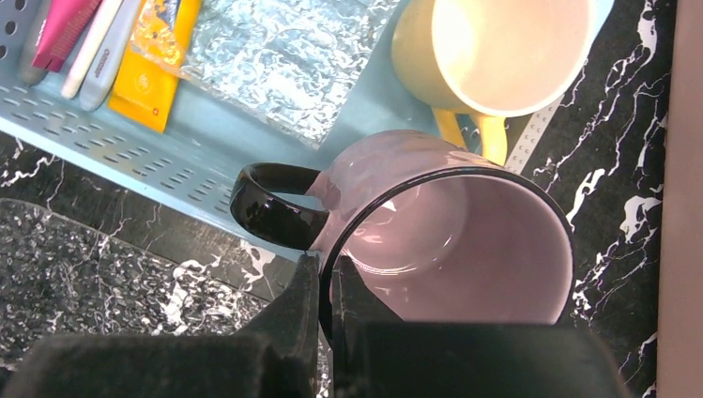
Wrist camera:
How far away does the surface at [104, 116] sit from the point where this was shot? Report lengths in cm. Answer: 25.3
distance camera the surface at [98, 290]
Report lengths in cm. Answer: 27.5
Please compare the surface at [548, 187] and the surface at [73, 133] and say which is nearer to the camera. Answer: surface at [73, 133]
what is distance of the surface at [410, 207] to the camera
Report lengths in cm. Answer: 18.7
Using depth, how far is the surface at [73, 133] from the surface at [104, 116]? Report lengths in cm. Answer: 5.4
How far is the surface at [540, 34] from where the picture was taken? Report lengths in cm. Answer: 20.6
